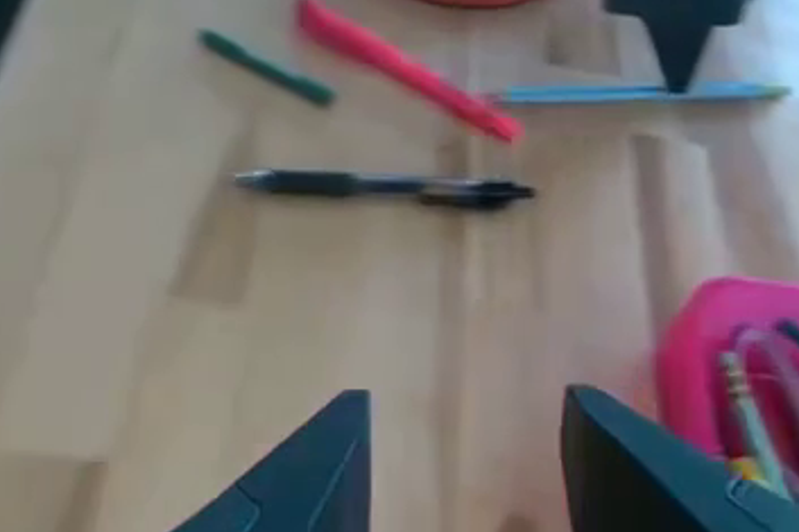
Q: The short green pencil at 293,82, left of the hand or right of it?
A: Left, as far as I can tell.
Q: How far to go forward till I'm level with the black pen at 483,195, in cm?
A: 24.3 centimeters.
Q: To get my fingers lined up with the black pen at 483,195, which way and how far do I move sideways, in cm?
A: Estimate: 3.1 centimeters to the right.
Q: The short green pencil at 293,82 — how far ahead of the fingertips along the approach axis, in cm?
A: About 27.6 centimeters, forward only.
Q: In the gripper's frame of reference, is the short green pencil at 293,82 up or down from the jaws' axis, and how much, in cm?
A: It's 2.8 centimeters up in the gripper's frame.
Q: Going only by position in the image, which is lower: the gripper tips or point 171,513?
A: Point 171,513 is lower in the image.
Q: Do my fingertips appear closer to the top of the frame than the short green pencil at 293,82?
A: No.
